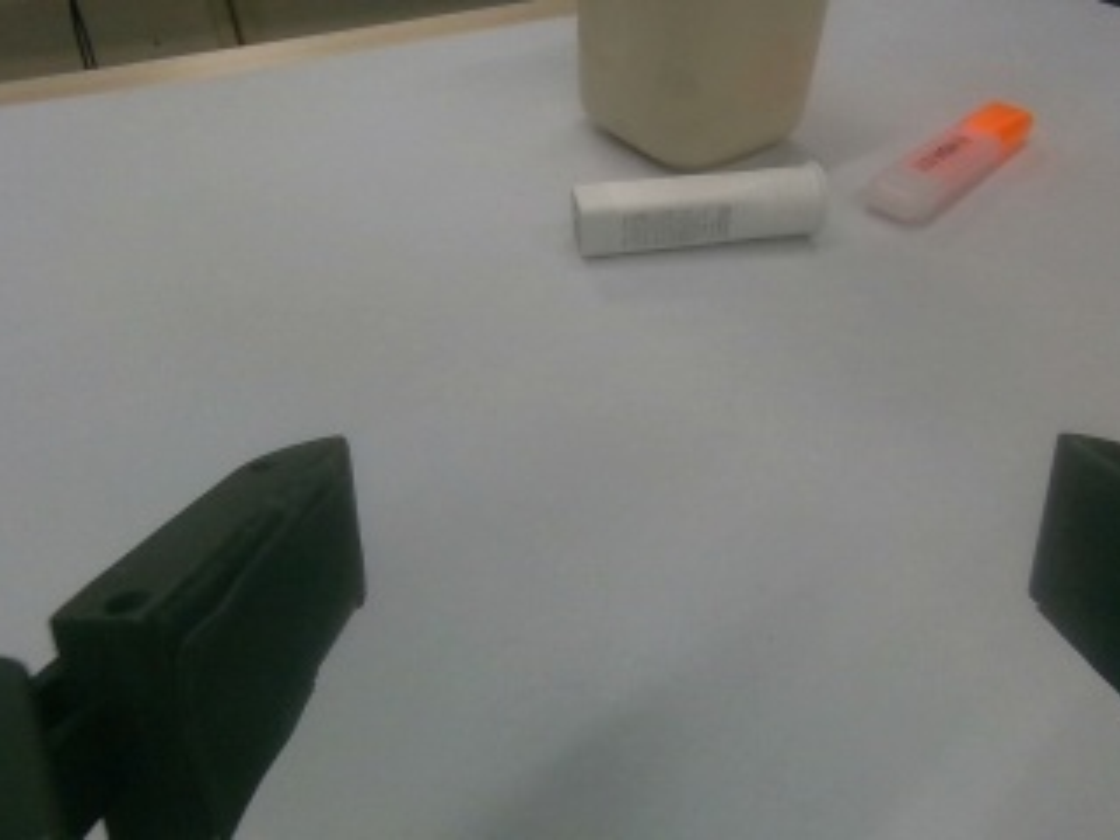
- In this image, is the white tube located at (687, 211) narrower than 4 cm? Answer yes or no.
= yes
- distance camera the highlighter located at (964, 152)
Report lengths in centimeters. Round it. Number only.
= 31
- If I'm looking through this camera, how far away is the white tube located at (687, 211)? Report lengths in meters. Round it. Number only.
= 0.26
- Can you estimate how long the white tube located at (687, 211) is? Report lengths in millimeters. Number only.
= 88
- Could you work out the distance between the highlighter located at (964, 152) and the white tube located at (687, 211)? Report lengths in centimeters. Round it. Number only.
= 14
